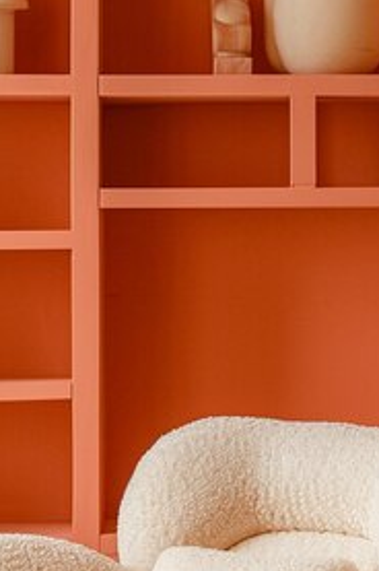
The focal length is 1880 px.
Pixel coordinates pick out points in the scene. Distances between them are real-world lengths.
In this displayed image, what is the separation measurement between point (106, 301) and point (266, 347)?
1.20 feet

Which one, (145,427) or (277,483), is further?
(145,427)

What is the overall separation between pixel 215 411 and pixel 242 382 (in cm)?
9

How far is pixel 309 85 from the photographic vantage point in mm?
3859

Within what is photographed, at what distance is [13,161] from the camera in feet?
13.5

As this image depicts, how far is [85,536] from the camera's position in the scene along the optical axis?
384 cm

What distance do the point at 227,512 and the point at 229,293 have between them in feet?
2.51

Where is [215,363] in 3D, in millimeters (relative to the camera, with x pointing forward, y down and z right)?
(4127, 172, 57)

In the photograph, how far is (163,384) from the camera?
162 inches

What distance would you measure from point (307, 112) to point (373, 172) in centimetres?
33

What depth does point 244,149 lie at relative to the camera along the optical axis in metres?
4.13

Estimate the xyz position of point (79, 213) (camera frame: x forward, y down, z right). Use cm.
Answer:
(385, -15, -23)

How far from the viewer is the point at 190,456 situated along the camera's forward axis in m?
3.51

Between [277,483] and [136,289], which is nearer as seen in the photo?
[277,483]

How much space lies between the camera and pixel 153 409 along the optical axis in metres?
4.12

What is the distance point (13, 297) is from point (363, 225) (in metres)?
0.78

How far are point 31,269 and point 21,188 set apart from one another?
176 millimetres

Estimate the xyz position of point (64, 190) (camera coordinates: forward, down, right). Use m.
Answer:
(4.10, -0.21, -0.27)

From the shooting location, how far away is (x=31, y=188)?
13.5ft

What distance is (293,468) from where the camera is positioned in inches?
137
